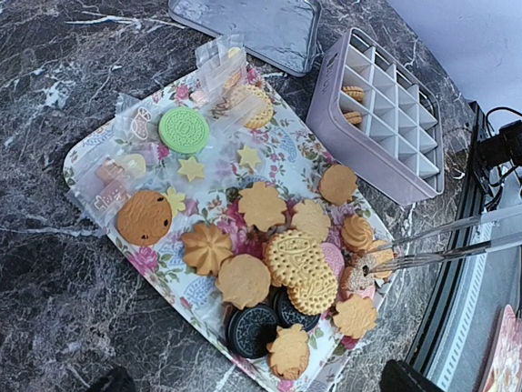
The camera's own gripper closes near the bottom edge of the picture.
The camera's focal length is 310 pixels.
Question: In which direction and by how much should the end effector translate sideways to align with the pink divided box at <379, 119>?
A: left: 14 cm
B: right: 14 cm
Answer: B: right: 14 cm

Question: Left or right: where is the sprinkled cookie at <363, 274> relative to the jaws?
A: right
B: left
Answer: A: right

Question: What two moves in the plane normal to the approach direction would put the TCP in line with the floral tray at <84, 167>?
A: left: 13 cm, down: 4 cm
B: right: 13 cm, down: 4 cm
C: right: 13 cm, up: 4 cm
D: left: 13 cm, up: 4 cm
Answer: D: left: 13 cm, up: 4 cm

Question: What's the remaining forward stroke to the cookies at <290, 258>?
A: 15 cm
B: 42 cm
C: 25 cm
Answer: A: 15 cm

